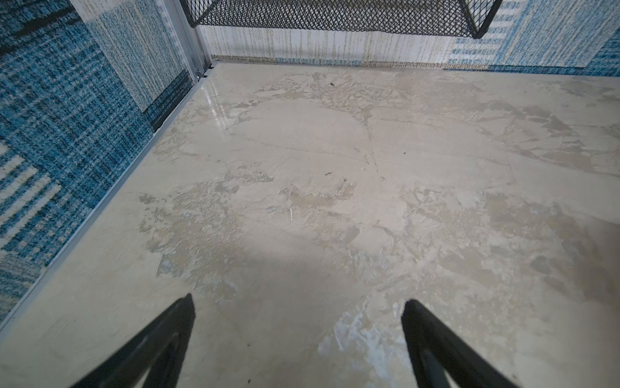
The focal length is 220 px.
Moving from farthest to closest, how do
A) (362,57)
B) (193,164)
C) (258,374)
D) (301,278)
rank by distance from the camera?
(362,57), (193,164), (301,278), (258,374)

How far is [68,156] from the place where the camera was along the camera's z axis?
239 mm

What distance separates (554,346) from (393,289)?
0.319 feet

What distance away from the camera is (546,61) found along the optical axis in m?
0.33

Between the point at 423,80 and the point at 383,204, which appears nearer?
the point at 383,204

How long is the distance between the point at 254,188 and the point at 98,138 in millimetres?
214

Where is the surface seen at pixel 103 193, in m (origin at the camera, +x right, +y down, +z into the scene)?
(-0.237, 0.005, 0.259)

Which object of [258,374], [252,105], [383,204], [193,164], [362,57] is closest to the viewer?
[258,374]

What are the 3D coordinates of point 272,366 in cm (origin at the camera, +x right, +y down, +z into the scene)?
(-1.8, 10.6, 13.8)

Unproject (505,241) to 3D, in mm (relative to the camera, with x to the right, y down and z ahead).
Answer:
(165, 40, 175)

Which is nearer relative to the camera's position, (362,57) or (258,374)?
(258,374)

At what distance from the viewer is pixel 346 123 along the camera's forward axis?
0.27 meters

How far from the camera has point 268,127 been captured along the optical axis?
0.905 ft

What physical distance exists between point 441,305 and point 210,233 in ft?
0.62

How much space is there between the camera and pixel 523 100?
0.28 meters

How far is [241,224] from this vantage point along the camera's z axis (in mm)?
198

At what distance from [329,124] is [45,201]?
31.5cm

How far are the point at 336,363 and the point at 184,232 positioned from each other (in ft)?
0.51

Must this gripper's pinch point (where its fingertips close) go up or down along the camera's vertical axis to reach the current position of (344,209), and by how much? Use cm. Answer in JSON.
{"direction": "up", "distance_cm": 3.2}

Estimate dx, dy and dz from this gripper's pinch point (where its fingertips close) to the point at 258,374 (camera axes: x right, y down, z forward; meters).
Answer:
(-0.027, 0.058, 0.041)

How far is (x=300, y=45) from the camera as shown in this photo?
0.37 metres

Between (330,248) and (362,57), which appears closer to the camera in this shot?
(330,248)

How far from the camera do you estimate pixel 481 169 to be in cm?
21.9

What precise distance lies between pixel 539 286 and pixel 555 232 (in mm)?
54

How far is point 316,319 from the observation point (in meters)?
0.15

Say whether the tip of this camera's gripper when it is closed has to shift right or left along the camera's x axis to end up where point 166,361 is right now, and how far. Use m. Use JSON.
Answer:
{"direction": "left", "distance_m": 0.050}

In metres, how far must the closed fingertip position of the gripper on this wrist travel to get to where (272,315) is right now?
0.07
